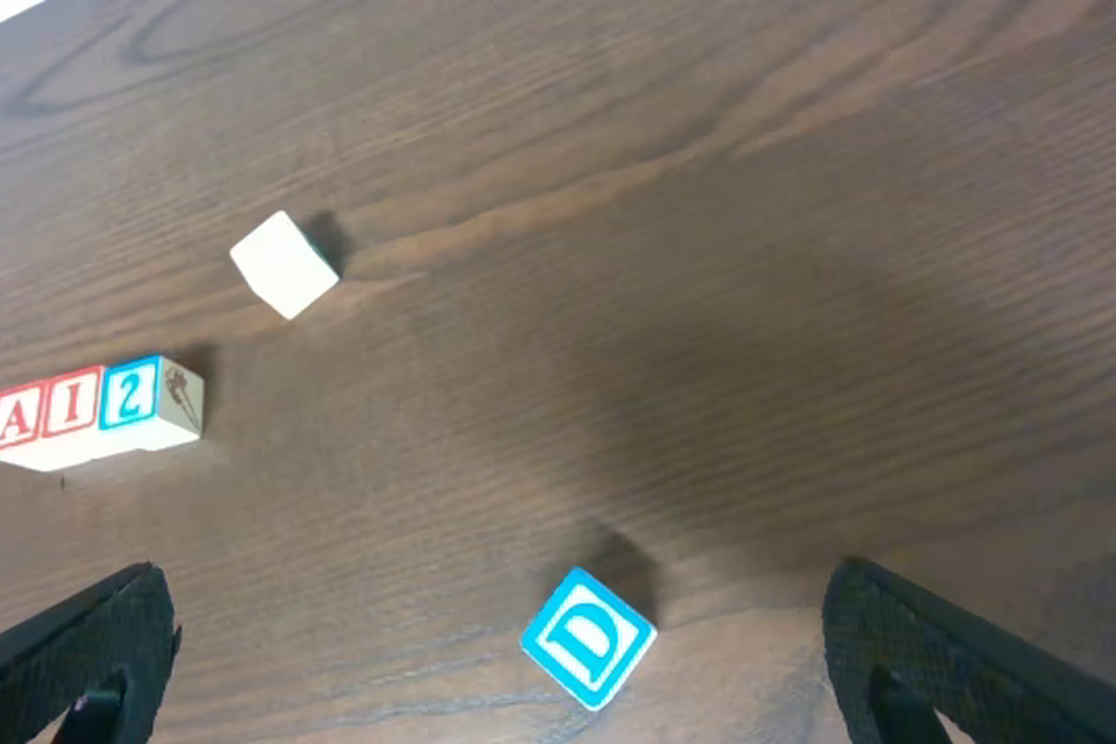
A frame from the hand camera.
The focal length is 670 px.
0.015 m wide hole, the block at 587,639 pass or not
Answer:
No.
